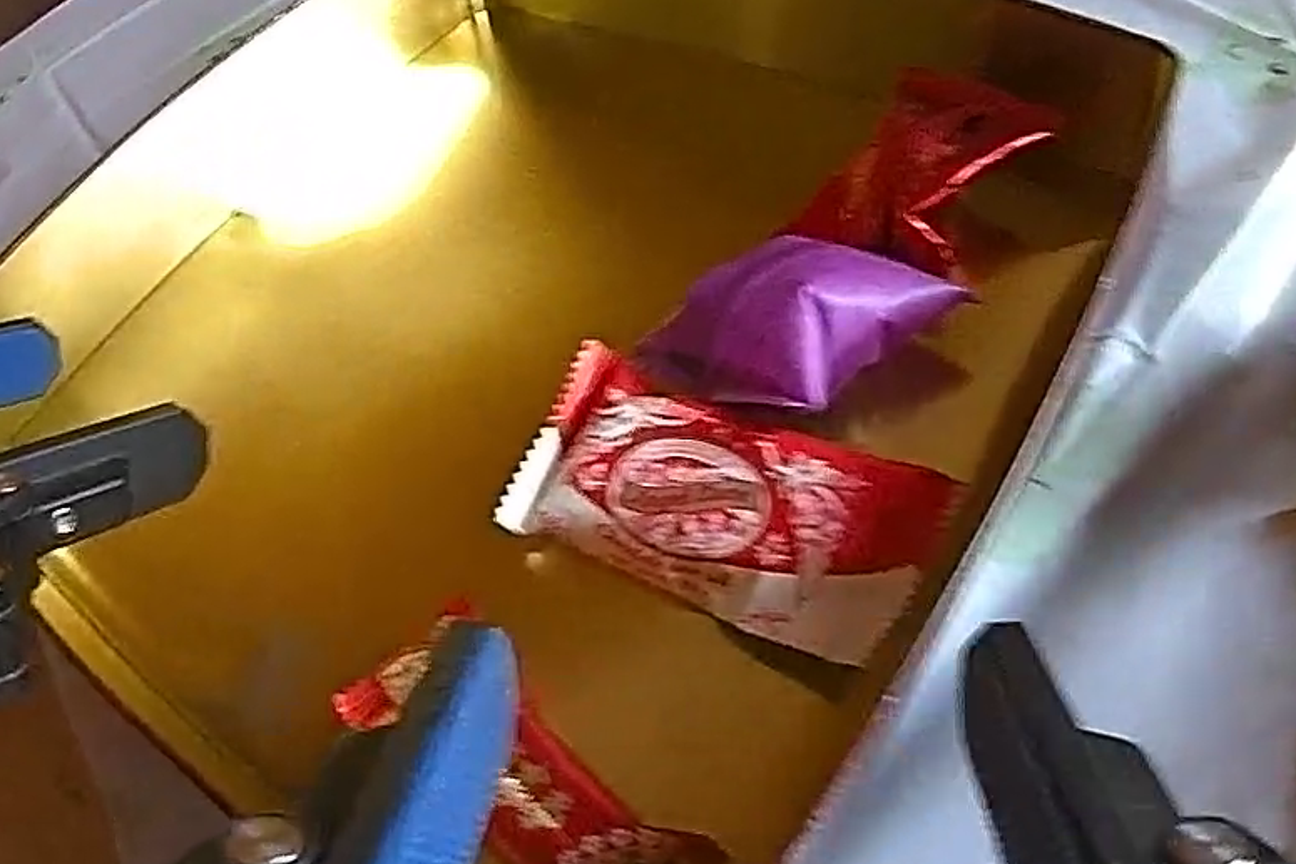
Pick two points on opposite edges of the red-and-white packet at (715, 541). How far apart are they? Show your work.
True span ≈ 4.1 cm
Edges: (691, 606), (760, 423)
Span in pixels = √((760 - 691)² + (606 - 423)²) = 196 px
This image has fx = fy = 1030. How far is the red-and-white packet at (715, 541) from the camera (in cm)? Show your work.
Depth = focal length × true span / span in pixels = 1030 × 4.1 / 196 = 21.5 cm
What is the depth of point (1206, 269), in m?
0.27
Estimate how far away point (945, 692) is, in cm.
20.5
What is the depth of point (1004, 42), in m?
0.28
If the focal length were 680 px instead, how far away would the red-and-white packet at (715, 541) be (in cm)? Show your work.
Depth = focal length × true span / span in pixels = 680 × 4.1 / 196 = 14.2 cm
